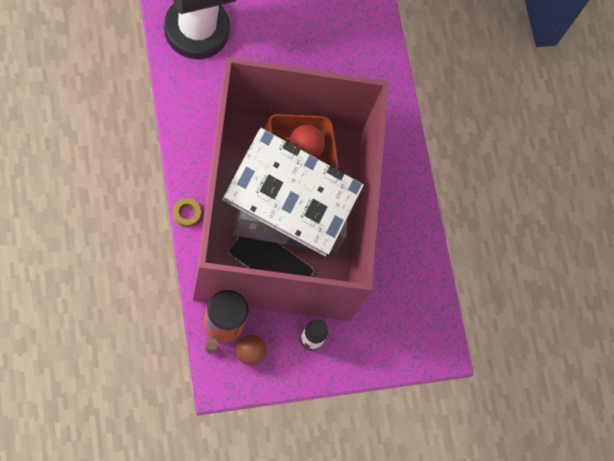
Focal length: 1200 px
how far is it the bottle near 314,334 to the point at 224,297
0.17 m
What's the z-distance of the point at 453,162 from the camera?
3.25 m
Is the ball near 250,350 in excess of 4.4 m from the lens? Yes or no?
no
